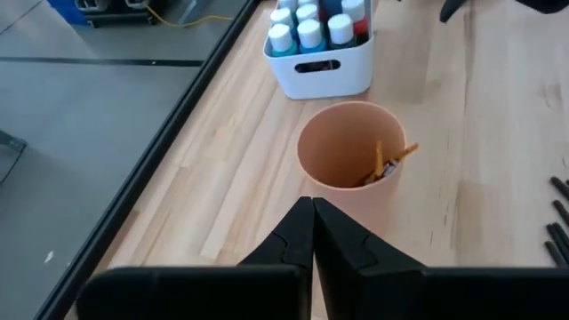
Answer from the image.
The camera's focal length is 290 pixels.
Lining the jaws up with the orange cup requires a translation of 3.6cm right and 0.1cm up.
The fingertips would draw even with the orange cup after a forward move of 13.2cm.
